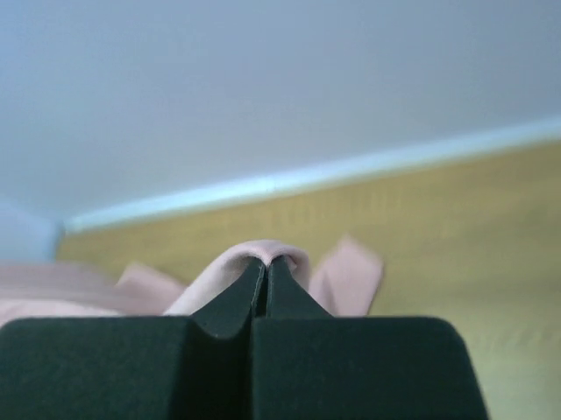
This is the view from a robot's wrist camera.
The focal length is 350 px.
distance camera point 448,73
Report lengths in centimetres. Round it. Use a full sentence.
Along the camera's viewing axis, point 448,73 is 47 centimetres out.
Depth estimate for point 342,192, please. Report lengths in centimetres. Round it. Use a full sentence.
Point 342,192 is at a depth of 62 centimetres.
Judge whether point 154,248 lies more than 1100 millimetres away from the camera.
no
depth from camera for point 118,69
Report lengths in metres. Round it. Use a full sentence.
Looking through the camera, point 118,69 is about 0.49 metres away.
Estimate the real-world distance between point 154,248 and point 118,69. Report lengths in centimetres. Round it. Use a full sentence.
A string stretched from point 154,248 to point 118,69 would measure 38 centimetres.
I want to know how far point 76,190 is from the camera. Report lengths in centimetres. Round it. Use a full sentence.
From where the picture was taken, point 76,190 is about 77 centimetres away.
